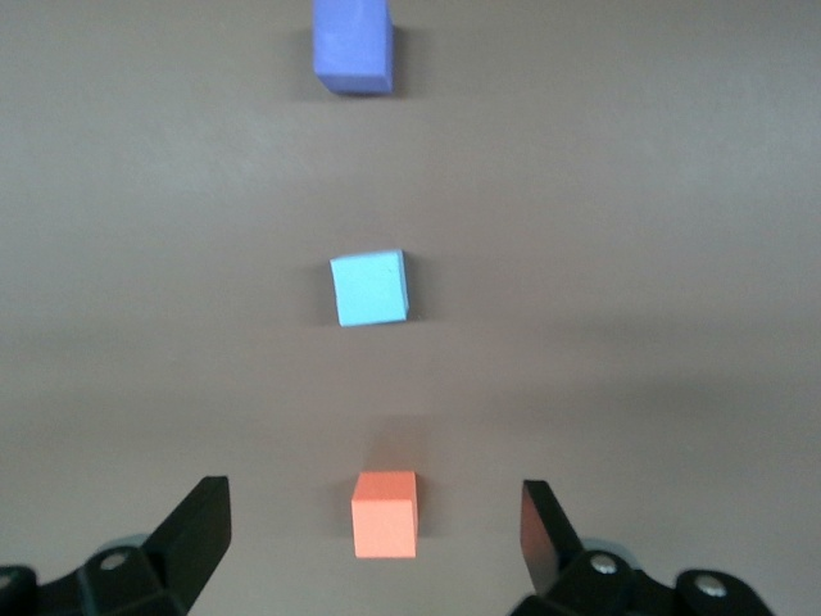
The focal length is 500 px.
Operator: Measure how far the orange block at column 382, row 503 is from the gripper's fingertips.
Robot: 14.0 inches
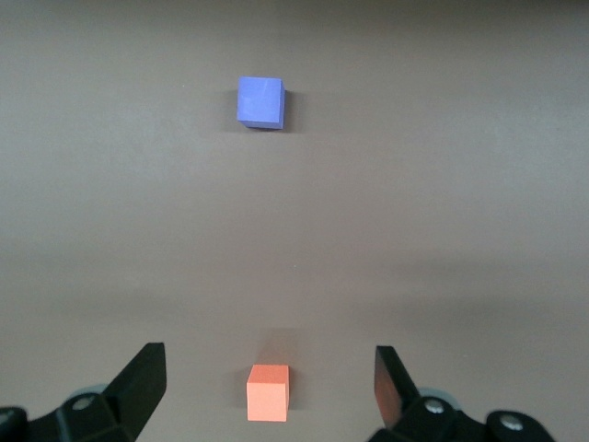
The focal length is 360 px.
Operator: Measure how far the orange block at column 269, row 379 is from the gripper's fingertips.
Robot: 17.4 inches
